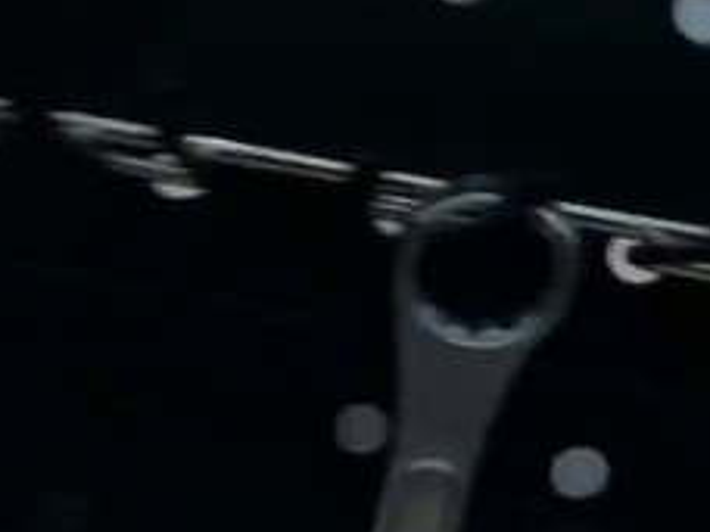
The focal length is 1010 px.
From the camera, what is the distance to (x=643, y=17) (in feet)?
0.466

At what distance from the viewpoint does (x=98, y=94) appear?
14.4 cm

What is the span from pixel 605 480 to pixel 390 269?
4.4 centimetres

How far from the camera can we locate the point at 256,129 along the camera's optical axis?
14.4 centimetres

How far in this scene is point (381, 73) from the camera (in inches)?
5.63

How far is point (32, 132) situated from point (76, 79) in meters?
0.010

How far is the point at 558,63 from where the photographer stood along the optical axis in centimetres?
14.3

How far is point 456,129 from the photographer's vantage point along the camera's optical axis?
144mm

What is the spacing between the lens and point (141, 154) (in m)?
0.145

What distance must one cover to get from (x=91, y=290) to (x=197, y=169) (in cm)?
2.4

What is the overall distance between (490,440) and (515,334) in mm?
16

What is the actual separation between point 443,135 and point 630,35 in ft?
0.088

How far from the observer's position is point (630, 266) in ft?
0.482

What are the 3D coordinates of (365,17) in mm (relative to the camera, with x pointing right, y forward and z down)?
(1, 142, -33)

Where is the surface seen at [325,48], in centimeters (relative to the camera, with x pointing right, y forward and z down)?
(-0.5, 14.2, -3.0)

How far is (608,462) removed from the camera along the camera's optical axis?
15.1 centimetres

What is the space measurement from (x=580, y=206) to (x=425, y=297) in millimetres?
24

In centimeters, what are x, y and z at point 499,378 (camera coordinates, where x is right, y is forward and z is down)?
(2.0, 14.8, 1.6)
